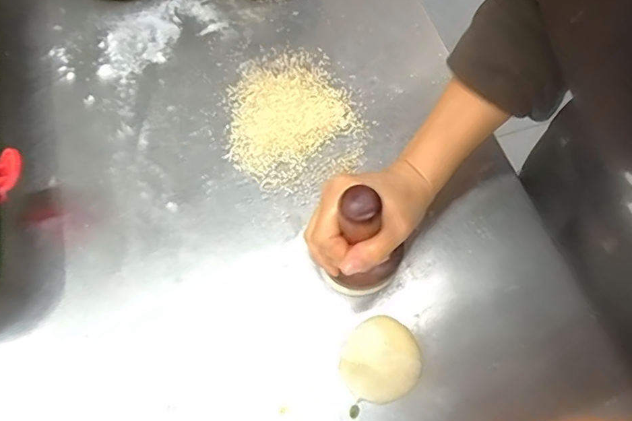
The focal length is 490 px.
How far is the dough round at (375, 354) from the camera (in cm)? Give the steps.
Endpoints: (380, 315), (380, 404)
Physical span ≈ 6.9 cm
Apparent span = 404 - 315 = 89 px
Distance = focal length * physical span / apparent span = 490 * 6.9 / 89 = 38.0 cm
